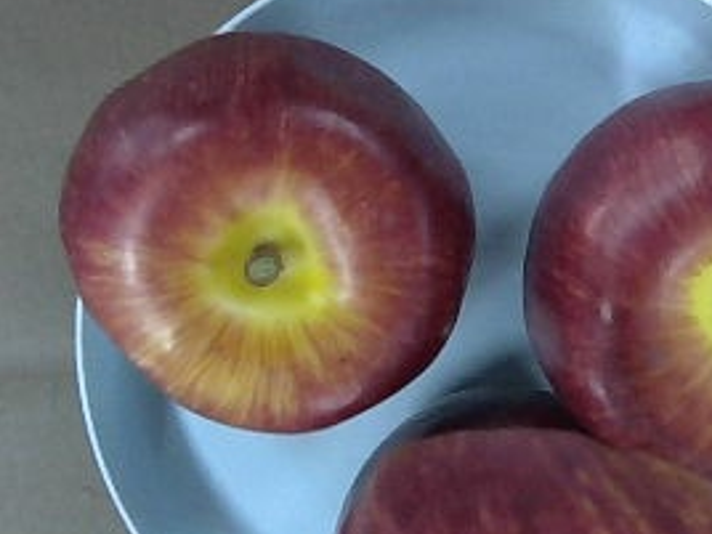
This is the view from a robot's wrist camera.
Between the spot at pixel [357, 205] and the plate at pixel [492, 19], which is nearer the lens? The spot at pixel [357, 205].
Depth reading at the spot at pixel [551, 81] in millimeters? 272 mm.
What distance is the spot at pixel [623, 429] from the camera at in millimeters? 221 mm.
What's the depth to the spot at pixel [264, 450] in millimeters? 298 mm.
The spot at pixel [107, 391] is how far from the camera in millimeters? 285 mm.
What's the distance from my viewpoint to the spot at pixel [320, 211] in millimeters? 216 mm.
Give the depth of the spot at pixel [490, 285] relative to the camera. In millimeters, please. 285 mm.
